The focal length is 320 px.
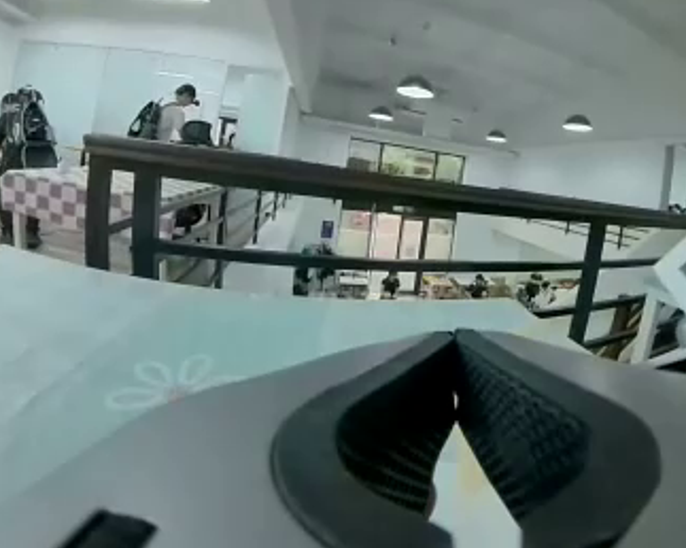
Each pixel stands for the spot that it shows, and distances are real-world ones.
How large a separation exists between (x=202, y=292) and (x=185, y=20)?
5393 millimetres

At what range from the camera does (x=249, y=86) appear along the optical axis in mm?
4522

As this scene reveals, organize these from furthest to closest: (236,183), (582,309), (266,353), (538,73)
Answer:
(538,73), (582,309), (236,183), (266,353)

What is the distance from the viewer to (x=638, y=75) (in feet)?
10.154

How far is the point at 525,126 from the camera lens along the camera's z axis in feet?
17.727

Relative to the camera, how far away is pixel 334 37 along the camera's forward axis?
4.872 metres

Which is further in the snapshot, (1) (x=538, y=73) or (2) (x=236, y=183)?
(1) (x=538, y=73)

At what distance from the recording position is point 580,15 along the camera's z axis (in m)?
2.453

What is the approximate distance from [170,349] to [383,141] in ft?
21.847

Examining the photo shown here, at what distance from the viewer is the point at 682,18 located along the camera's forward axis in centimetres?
157.4

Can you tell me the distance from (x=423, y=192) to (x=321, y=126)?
6096 mm

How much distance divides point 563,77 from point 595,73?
640 mm

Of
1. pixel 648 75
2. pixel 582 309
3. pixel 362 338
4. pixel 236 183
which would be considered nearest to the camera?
pixel 362 338

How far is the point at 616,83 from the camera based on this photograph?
139.46 inches

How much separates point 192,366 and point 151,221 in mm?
534

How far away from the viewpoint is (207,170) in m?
0.738

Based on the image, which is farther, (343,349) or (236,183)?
(236,183)

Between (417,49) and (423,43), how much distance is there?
26.3cm

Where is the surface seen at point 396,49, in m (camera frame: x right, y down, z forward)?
(0.745, -4.002, 4.839)

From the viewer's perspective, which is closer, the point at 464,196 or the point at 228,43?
the point at 464,196

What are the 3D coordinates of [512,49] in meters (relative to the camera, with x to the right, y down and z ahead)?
(2.619, -3.628, 3.841)

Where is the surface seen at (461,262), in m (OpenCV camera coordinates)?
(0.342, -0.025, 0.907)

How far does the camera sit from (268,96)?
4602 millimetres
